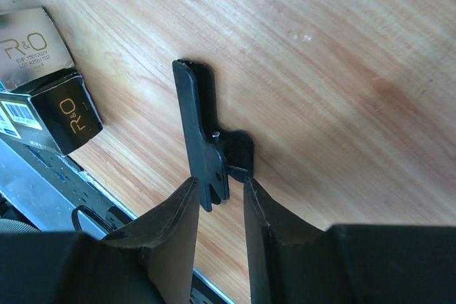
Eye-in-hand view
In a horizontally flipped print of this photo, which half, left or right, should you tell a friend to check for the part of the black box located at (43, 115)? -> right
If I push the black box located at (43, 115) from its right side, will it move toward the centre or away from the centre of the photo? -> away from the centre
